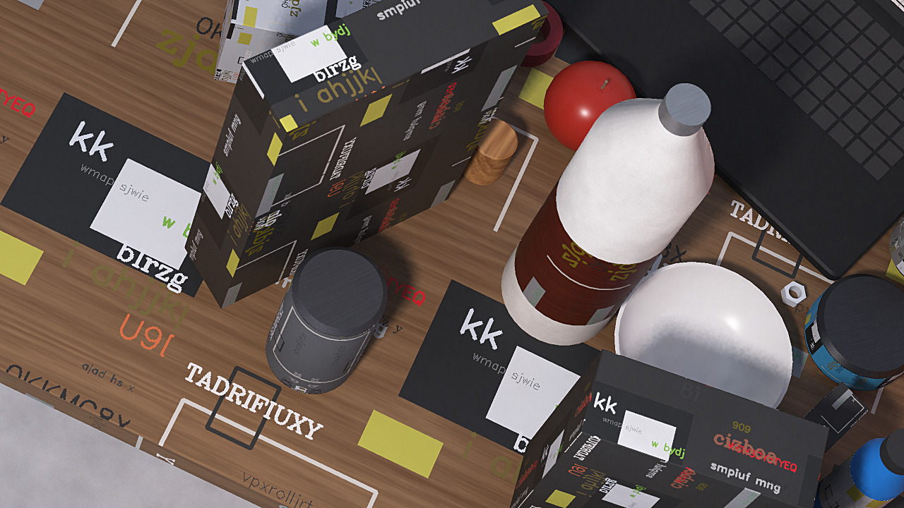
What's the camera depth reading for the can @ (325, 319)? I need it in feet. about 5.2 ft
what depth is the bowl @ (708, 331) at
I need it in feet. about 5.9 ft
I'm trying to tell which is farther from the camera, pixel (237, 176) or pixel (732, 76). pixel (732, 76)
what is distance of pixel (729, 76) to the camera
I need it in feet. about 6.2 ft
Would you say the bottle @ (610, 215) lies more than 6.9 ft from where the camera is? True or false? false
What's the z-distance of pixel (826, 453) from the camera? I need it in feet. about 5.8 ft
